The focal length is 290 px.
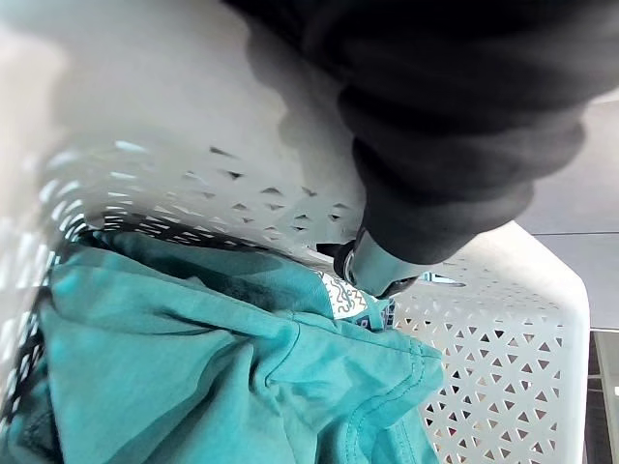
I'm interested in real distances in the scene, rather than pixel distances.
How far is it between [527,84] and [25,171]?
11.3 centimetres

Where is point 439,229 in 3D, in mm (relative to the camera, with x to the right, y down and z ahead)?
(33, -3, 77)

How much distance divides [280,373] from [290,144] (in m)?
0.112

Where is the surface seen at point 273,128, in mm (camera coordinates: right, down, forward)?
(-11, -28, 73)

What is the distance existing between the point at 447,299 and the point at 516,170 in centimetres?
22.9

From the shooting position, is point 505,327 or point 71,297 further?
point 505,327

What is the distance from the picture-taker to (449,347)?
10.22 inches

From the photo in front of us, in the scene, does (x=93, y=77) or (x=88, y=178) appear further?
(x=88, y=178)

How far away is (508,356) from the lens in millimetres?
239

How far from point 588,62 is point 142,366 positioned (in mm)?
152

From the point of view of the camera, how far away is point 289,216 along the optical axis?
11.7cm

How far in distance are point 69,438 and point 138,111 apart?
0.386ft

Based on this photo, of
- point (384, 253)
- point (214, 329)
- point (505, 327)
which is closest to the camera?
point (384, 253)

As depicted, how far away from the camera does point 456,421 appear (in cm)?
24.4

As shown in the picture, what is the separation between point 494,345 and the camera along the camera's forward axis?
0.245m

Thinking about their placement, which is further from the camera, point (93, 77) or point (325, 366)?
point (325, 366)

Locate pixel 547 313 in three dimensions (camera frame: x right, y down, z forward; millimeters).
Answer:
(182, 57, 228)

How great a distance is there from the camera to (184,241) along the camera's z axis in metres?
0.167

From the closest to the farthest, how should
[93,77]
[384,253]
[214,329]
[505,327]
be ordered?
1. [93,77]
2. [384,253]
3. [214,329]
4. [505,327]

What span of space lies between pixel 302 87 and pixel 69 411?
136 millimetres

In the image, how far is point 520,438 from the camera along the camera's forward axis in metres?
0.224

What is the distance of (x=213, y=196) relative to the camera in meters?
0.110

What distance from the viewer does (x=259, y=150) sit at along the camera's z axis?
0.265 feet
